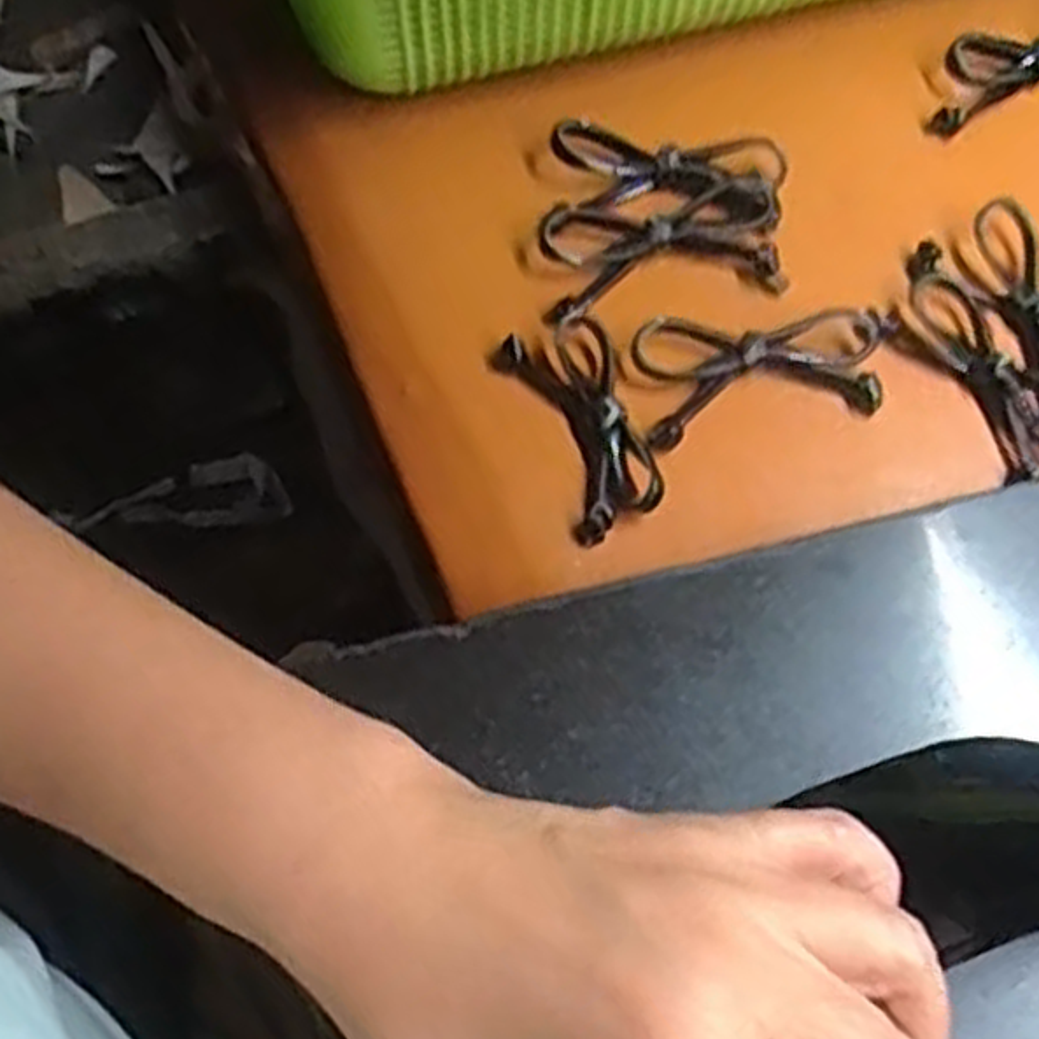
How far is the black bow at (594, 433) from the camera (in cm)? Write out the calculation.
Edges: (510, 333), (609, 534)
Actual size ≈ 7.0 cm
Size in pixels = sqrt((609 - 510)^2 + (534 - 333)^2) = 224 px
Focal length ≈ 1230 px
Distance from the camera = focal length * actual size / size in pixels = 1230 * 7.0 / 224 = 38.4 cm
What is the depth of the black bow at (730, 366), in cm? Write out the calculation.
Edges: (632, 367), (880, 323)
Actual size ≈ 8.0 cm
Size in pixels = sqrt((880 - 632)^2 + (367 - 323)^2) = 252 px
Distance from the camera = focal length * actual size / size in pixels = 1230 * 8.0 / 252 = 39.0 cm
